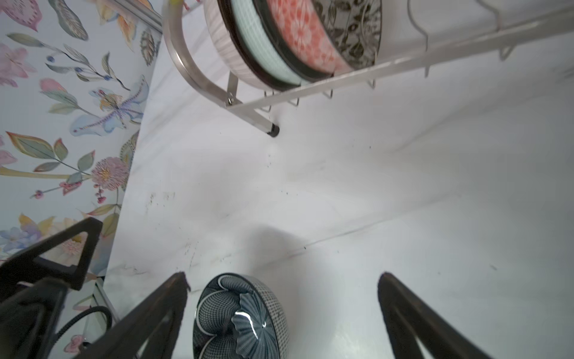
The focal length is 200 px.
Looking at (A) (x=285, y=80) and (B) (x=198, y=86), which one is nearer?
(A) (x=285, y=80)

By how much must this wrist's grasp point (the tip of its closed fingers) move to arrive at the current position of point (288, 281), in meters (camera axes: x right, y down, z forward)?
(0.011, 0.065, 0.129)

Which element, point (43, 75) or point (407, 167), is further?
point (43, 75)

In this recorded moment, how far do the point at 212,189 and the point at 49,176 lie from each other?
0.49 metres

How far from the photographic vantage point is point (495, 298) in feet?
0.44

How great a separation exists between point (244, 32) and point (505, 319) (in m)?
0.24

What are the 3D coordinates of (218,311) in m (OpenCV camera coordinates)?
(-0.068, 0.148, 0.223)

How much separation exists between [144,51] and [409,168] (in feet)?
2.56

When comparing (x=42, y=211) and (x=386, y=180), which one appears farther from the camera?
(x=42, y=211)

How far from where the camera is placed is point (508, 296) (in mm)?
131

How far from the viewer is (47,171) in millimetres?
492

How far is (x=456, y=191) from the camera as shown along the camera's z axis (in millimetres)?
154

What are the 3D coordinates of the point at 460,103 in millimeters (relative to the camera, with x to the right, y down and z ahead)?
(146, -51, 161)

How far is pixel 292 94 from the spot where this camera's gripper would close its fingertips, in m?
0.12

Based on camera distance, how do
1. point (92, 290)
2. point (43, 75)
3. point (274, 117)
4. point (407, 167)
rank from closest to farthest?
point (407, 167) → point (274, 117) → point (43, 75) → point (92, 290)

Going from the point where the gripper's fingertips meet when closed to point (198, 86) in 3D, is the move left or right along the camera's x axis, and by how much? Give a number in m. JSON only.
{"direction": "left", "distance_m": 0.073}

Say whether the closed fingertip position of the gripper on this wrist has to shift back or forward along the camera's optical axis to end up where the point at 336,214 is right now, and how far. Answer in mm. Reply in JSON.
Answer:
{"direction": "forward", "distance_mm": 111}

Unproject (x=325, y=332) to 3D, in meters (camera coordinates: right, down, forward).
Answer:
(0.044, 0.145, 0.192)

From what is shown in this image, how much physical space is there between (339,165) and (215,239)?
213 millimetres

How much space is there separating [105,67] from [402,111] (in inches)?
29.00

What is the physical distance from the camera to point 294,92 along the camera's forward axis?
156 millimetres

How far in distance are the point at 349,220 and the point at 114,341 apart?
0.593ft

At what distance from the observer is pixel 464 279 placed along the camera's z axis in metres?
0.14

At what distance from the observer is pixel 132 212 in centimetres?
50.7

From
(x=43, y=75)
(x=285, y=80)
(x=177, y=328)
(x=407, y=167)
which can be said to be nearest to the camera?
(x=177, y=328)

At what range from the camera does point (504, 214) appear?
137mm

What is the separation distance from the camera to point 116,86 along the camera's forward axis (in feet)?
1.90
